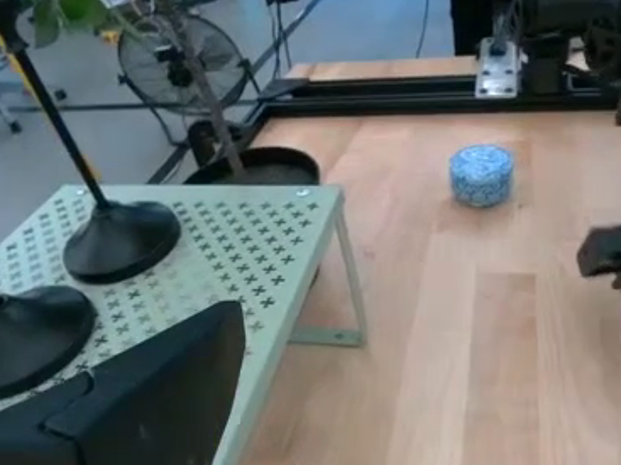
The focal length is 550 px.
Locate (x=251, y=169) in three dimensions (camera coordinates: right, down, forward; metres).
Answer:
(-0.051, -0.055, 0.494)

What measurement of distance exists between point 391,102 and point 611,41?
13.71 inches

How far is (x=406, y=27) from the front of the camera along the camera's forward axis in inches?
116.38

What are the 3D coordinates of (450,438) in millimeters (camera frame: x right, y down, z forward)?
(91, 134, 347)

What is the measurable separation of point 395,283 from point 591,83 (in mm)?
389

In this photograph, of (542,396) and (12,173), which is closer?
(542,396)

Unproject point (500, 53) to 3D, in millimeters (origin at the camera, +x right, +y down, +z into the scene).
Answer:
(267, -253, 739)

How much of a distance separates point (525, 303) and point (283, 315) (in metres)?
0.233

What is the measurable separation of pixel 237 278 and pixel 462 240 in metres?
0.259

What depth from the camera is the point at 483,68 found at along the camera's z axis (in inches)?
28.00

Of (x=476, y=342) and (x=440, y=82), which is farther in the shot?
(x=440, y=82)

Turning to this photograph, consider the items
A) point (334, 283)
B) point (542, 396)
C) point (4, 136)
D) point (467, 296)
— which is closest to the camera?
point (542, 396)

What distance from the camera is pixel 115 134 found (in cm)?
294.8

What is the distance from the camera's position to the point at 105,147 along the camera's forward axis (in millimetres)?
2862

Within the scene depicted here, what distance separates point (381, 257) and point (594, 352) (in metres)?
0.198

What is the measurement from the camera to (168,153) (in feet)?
8.813

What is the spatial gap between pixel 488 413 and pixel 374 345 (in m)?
0.101

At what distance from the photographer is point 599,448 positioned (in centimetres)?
31.7

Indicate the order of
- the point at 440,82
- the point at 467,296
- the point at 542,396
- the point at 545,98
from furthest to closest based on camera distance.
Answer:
the point at 440,82
the point at 545,98
the point at 467,296
the point at 542,396

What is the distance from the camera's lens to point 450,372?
386 millimetres

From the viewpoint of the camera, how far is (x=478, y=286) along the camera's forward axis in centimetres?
44.3

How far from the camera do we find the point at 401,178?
58.9cm

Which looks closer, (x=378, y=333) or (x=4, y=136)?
(x=378, y=333)
